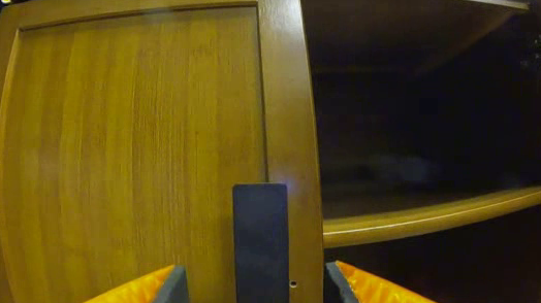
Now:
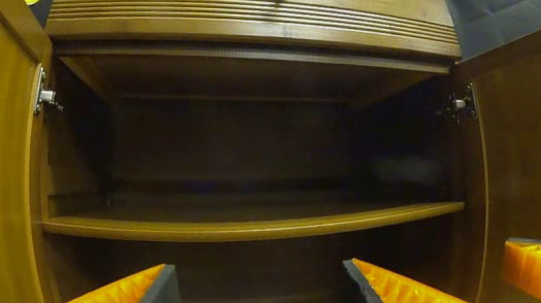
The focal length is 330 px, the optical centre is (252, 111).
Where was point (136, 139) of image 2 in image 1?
hidden
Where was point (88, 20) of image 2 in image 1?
out of view
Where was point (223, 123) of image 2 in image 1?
hidden
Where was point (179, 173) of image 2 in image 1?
hidden
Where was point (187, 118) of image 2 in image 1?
hidden
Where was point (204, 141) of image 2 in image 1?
hidden
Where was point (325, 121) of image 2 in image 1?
[382, 96]
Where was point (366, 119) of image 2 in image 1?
[431, 91]
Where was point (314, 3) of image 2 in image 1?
out of view
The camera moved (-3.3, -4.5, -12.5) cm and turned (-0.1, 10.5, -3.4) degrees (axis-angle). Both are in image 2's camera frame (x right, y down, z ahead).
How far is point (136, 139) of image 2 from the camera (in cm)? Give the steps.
Match in image 1: hidden, so can't triangulate
Estimated depth ≈ 67.2 cm
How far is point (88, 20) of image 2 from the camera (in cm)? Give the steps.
Match in image 1: out of view, so can't triangulate
Estimated depth ≈ 33.8 cm
